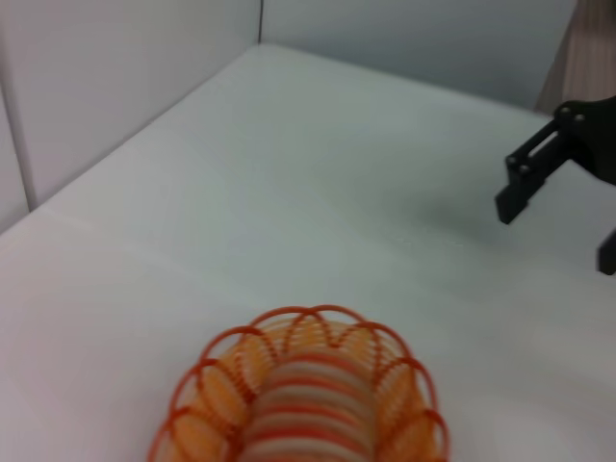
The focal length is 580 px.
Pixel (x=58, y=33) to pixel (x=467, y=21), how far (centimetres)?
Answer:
around 43.5 cm
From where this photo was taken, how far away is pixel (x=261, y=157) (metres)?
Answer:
around 0.530 m
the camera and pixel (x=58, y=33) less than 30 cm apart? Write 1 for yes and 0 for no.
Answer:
0
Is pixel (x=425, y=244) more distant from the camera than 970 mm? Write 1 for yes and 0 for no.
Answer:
0
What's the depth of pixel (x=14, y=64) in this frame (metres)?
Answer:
around 0.374 m
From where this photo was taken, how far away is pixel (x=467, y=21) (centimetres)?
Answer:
around 64.7 cm
